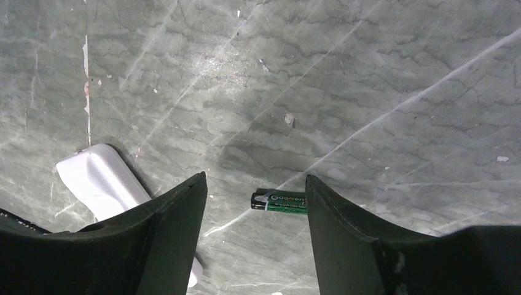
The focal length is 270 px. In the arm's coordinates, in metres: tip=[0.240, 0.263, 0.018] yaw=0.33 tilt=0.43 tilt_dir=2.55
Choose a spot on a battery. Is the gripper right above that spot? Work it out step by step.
Battery: at (270, 200)
Spot straight below the gripper: (259, 170)
Offset right in the picture ≈ 0.008 m
Offset up in the picture ≈ -0.017 m
Picture right, in the arm's axes = (cos(yaw), sin(yaw)) = (cos(0.33), sin(0.33)) = (0.946, 0.324)
Picture up, in the arm's axes = (-sin(yaw), cos(yaw)) = (-0.324, 0.946)
Move = offset right × picture right + offset up × picture up = 0.008 × (0.946, 0.324) + (-0.017) × (-0.324, 0.946) = (0.013, -0.013) m
Goal = tip + move = (0.240, 0.263) + (0.013, -0.013) = (0.253, 0.250) m
Distance to move = √(0.013² + (-0.013)²) = 0.018 m
Lined up (within 0.02 m)? 0.018 < 0.02, so yes
